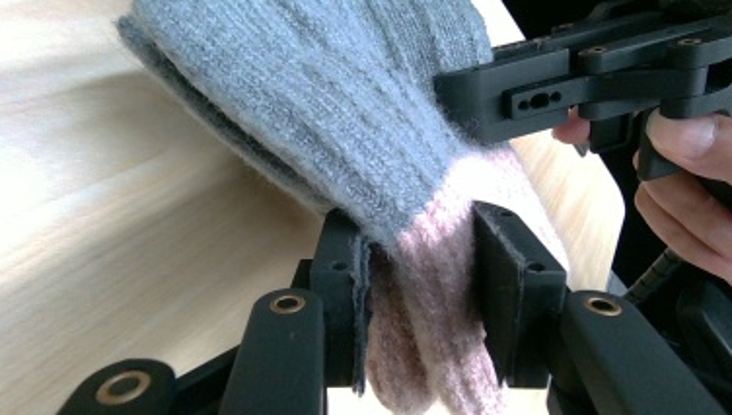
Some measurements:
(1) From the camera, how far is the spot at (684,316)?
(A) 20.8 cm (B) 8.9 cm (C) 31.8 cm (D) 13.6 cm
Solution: C
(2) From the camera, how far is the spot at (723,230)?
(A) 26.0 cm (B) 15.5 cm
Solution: B
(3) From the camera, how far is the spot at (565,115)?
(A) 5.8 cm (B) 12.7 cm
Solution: B
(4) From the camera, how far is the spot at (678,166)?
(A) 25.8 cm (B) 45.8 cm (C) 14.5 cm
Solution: C
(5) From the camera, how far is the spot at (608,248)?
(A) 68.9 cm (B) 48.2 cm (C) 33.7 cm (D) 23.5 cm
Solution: C
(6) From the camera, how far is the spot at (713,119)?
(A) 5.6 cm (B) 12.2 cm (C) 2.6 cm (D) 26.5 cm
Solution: B
